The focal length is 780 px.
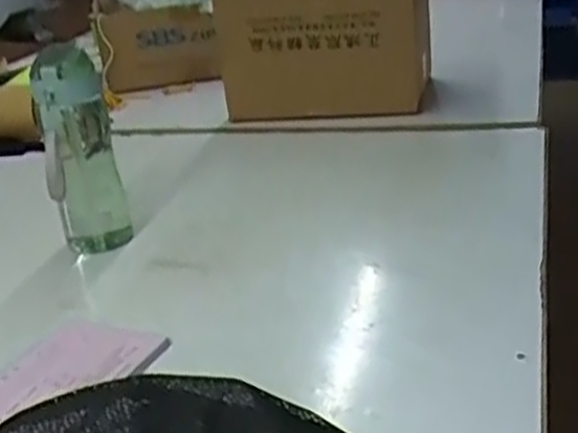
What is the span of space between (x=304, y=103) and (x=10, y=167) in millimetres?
420

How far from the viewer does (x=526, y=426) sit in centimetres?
51.9

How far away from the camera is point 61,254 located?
2.683 feet

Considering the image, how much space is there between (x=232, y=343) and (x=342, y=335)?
0.099m

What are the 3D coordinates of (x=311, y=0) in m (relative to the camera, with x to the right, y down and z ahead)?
(0.030, -0.284, 1.029)

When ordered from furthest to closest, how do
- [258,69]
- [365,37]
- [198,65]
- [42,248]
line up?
[198,65]
[258,69]
[365,37]
[42,248]

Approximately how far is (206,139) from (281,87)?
0.435ft

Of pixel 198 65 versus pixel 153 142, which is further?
pixel 198 65

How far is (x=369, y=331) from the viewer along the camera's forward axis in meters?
0.635

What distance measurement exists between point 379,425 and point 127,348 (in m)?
0.213

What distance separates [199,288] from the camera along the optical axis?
717 millimetres

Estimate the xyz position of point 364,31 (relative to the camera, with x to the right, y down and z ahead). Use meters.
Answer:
(0.098, -0.238, 1.005)

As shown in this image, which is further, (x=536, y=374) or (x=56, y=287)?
(x=56, y=287)

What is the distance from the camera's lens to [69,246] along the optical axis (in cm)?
82.3

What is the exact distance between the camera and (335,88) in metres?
1.112

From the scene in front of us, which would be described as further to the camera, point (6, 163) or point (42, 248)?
point (6, 163)

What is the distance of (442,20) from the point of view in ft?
4.980

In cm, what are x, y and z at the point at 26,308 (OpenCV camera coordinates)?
(-24.9, 8.7, 75.1)

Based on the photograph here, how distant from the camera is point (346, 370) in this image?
59.9 cm

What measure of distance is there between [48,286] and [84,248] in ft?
0.215

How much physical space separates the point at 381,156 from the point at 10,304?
53.5 centimetres

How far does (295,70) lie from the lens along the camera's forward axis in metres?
1.105

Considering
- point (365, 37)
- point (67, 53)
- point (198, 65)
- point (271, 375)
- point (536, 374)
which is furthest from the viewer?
point (198, 65)
